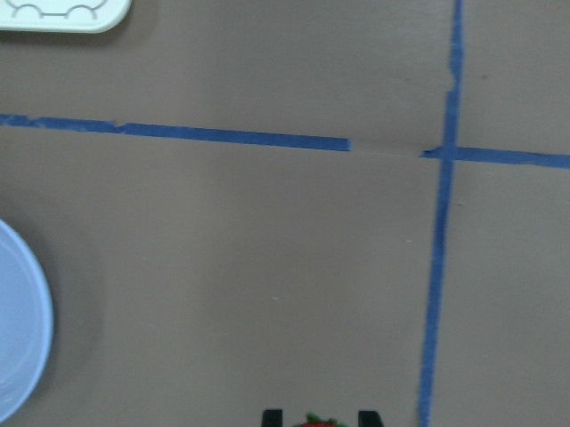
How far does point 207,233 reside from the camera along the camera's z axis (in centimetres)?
33.3

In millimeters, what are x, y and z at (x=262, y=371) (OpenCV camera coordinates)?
(-19, 128, 329)

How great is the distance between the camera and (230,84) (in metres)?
0.327

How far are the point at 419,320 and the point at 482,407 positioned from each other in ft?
0.258

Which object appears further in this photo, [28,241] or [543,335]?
[28,241]

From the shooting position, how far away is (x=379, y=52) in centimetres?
31.0

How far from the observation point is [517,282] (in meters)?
0.300

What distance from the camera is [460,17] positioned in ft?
0.988

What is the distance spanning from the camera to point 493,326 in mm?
303

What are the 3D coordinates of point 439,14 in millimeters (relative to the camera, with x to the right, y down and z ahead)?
(113, -146, 303)

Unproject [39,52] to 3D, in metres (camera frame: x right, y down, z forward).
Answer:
(-0.210, -0.137, 0.350)

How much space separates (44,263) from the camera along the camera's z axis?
35.3 centimetres

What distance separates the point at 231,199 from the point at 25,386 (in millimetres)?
231

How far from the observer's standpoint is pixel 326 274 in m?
0.320

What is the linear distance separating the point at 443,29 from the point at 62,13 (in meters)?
0.308

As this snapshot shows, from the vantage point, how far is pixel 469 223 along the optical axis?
0.997 feet

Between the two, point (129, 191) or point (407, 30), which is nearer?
point (407, 30)

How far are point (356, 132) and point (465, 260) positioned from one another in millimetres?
125

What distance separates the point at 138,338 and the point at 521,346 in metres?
0.299

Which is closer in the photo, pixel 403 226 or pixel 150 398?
pixel 403 226

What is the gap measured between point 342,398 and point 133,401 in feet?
0.574
